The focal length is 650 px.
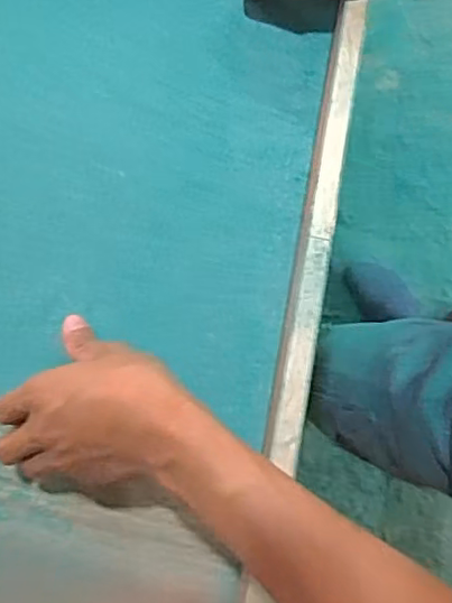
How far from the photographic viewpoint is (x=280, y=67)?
0.48m

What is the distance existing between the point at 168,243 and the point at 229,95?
124mm

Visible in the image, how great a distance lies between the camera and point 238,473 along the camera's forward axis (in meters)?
0.36

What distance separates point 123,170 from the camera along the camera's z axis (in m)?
0.48

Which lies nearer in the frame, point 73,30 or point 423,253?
point 73,30

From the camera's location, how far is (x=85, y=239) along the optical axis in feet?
1.55

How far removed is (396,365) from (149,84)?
343 millimetres

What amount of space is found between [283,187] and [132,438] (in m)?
0.21

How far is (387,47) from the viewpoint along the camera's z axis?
128.4cm

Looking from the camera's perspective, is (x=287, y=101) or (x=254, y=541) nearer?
(x=254, y=541)

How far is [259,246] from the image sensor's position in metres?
0.48

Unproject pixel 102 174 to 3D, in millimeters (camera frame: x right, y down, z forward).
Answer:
(-93, -97, 475)

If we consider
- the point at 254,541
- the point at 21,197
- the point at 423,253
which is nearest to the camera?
the point at 254,541

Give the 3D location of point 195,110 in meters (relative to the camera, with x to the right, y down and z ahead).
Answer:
(-0.023, -0.148, 0.481)

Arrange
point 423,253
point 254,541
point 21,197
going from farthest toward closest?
1. point 423,253
2. point 21,197
3. point 254,541

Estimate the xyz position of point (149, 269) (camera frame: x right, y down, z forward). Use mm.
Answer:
(-57, -25, 475)

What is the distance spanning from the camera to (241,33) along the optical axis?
18.99 inches

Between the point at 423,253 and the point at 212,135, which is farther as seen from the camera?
the point at 423,253

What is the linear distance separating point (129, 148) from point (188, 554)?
291 millimetres

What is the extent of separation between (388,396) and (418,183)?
2.666ft

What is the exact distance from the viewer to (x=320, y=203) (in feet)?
1.48

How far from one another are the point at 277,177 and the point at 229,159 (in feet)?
0.13

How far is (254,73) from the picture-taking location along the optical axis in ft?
1.58
